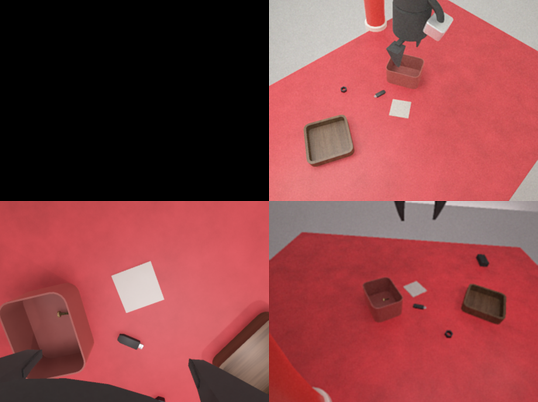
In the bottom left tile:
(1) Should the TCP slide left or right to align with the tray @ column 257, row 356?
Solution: Right
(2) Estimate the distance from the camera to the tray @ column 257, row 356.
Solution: Roughly 35.4 centimeters
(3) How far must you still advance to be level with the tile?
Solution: Roughly 22.2 centimeters
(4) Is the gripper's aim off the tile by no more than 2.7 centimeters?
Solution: Yes
